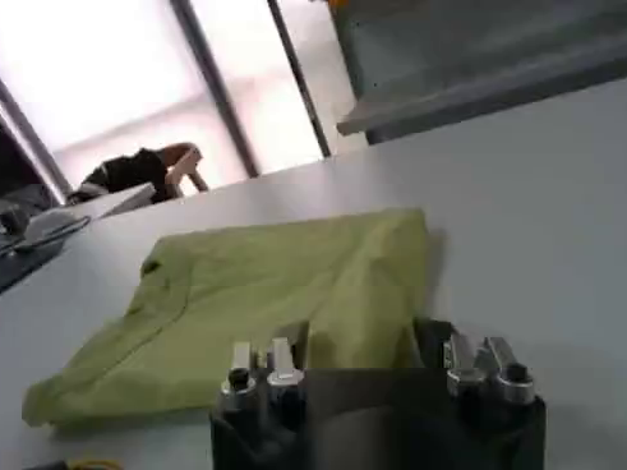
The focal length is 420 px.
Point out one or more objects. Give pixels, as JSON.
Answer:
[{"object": "shirt", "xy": [277, 307]}]

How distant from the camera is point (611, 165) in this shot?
0.310 m

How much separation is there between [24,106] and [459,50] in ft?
7.337

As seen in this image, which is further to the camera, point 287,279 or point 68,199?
point 68,199

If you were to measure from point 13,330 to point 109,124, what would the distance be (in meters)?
1.986

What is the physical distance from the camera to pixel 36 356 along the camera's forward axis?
408mm

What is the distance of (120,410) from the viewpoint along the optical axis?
25.9cm

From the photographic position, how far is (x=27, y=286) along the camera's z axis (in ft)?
2.085

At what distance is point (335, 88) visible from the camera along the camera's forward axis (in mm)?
1646

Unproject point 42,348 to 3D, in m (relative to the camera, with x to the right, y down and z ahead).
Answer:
(-0.255, 0.107, 0.421)

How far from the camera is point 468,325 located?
0.732 feet

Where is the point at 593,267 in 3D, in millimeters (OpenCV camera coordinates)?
(157, 18, 222)

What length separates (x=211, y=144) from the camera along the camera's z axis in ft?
6.847

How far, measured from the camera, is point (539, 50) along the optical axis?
1.058m

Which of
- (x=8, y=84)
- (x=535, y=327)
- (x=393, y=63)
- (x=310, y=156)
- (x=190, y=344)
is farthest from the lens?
(x=8, y=84)

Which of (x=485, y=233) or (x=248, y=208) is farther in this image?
(x=248, y=208)

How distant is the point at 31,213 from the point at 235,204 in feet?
2.736

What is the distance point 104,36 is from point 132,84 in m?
0.222
